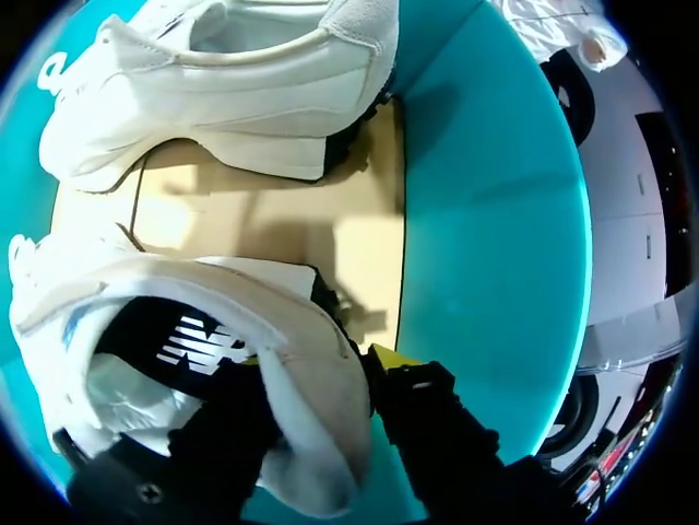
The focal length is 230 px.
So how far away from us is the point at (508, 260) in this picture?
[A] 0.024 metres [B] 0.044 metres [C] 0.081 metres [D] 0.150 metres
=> C
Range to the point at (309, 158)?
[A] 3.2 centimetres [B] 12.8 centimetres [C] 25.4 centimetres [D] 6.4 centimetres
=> B
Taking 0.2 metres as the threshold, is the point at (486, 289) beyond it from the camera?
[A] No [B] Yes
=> A
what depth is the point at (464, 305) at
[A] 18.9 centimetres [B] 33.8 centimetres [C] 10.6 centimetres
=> C
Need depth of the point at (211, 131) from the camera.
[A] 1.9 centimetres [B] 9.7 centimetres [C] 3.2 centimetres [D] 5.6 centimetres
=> B
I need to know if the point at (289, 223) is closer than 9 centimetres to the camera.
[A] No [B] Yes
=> A
